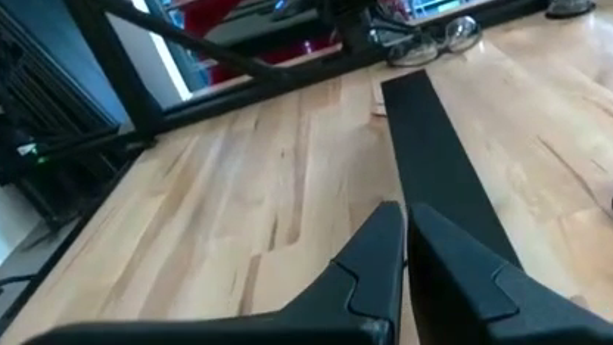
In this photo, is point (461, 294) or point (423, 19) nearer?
point (461, 294)

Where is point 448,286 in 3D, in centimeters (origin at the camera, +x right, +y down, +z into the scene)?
(2.1, 1.7, 7.0)

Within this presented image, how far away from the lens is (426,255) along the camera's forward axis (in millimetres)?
82

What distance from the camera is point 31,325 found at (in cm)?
43.8

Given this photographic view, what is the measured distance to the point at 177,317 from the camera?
0.370m

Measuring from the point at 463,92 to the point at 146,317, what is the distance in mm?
378

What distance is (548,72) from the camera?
47.6 cm

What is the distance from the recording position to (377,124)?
1.720ft

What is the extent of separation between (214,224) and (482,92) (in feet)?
1.011

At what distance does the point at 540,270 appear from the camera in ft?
0.902

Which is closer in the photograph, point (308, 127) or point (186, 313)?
point (186, 313)

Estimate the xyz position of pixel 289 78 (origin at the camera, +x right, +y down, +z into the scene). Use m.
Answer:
(-0.024, -0.142, 0.727)

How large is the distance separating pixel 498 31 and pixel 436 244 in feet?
2.088

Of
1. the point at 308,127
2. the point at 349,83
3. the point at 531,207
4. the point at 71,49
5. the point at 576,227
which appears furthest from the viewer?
the point at 71,49

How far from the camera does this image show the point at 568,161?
0.346 meters

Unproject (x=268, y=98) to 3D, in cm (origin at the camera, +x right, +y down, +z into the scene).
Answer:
(-5.5, -11.5, 74.3)

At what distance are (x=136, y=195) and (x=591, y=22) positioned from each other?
0.593 m

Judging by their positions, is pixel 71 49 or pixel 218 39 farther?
pixel 71 49

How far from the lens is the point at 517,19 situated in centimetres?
63.9

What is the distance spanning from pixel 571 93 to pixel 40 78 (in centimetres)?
273.3

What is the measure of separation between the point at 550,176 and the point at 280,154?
0.299 meters

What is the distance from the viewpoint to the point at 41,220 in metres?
2.916

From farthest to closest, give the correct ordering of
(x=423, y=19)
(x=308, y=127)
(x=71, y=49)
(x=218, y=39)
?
1. (x=71, y=49)
2. (x=218, y=39)
3. (x=423, y=19)
4. (x=308, y=127)
